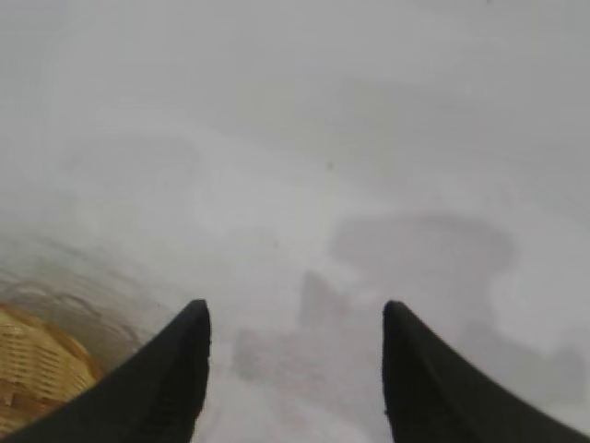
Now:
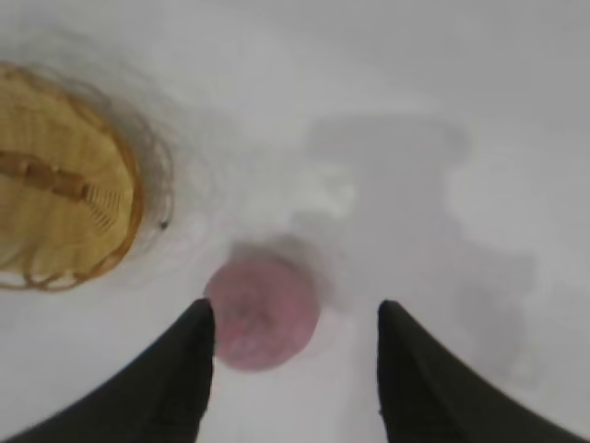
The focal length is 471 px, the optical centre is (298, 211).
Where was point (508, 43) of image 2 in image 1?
[501, 227]
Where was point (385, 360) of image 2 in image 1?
on the gripper
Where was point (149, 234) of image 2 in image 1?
out of view
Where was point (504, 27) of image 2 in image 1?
[494, 210]
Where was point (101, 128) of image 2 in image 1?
[82, 360]
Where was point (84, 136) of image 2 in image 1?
[67, 365]
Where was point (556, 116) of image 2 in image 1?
[573, 301]
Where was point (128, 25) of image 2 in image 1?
[118, 240]
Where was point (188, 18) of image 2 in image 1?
[175, 229]
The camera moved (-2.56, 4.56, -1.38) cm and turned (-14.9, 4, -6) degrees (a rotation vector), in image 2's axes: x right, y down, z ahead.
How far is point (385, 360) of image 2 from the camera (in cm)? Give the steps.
In image 1: it moves with the camera, so can't triangulate
Estimated depth: about 11.2 cm
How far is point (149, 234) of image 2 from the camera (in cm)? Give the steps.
In image 1: out of view, so can't triangulate
Estimated depth: about 30.6 cm
